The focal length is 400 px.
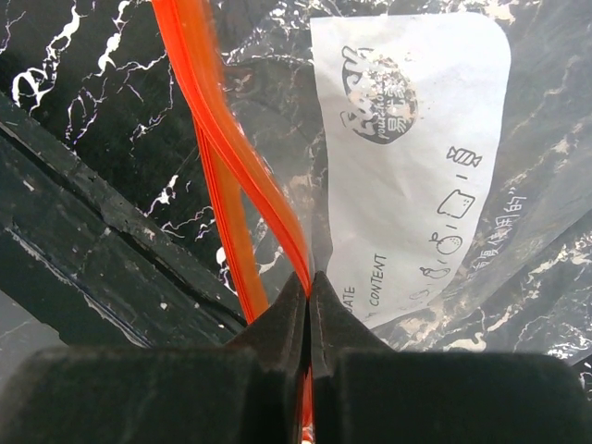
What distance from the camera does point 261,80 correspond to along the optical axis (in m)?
0.28

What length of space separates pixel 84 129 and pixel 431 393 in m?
0.35

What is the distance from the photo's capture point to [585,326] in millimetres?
284

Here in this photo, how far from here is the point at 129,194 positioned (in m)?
0.32

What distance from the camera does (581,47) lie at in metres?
0.24

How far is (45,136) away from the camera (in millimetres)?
330

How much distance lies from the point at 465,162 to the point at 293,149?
4.76 inches

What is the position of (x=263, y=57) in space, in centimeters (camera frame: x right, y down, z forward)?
(-2.2, -11.3, 27.8)

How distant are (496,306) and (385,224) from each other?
10.8 centimetres

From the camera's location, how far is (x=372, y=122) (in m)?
0.27

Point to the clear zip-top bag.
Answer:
[568, 111]

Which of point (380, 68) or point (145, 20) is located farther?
point (145, 20)

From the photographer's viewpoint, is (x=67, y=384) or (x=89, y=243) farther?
(x=89, y=243)

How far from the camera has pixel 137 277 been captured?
34.4cm

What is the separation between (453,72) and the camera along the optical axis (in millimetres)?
261

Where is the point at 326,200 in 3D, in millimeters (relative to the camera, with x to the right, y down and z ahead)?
(23, -16, 289)

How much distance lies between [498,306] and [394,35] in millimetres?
208
